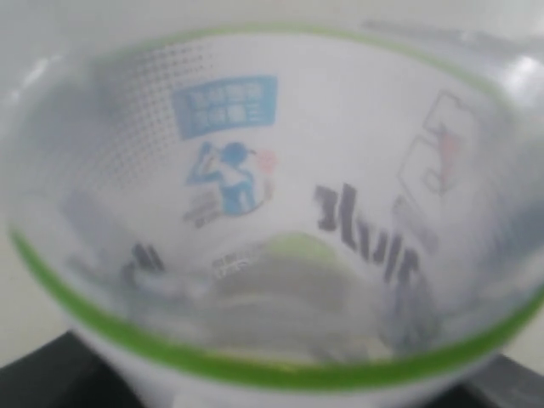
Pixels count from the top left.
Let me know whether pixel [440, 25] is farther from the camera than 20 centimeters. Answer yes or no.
yes
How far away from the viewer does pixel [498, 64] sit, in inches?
roughly 12.9 inches
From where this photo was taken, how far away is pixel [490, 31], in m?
roughly 0.362 meters
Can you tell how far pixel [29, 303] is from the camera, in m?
roughly 0.227 meters
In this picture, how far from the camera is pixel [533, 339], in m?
roughly 0.168 meters
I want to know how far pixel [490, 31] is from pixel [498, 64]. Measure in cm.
roughly 5.3 centimeters
